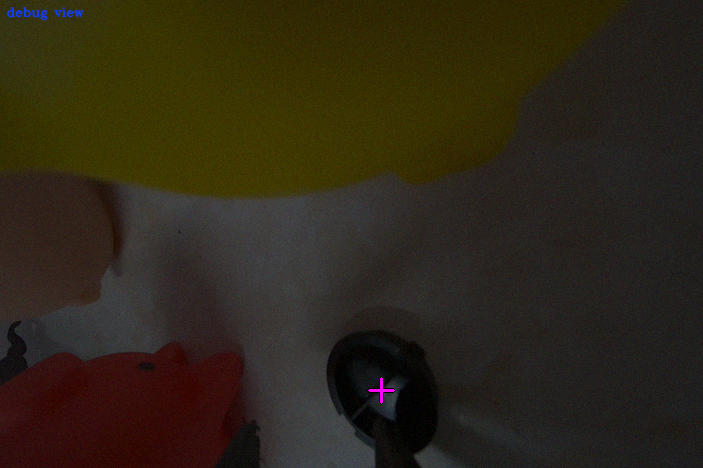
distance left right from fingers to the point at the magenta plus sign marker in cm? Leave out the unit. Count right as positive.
+2.1
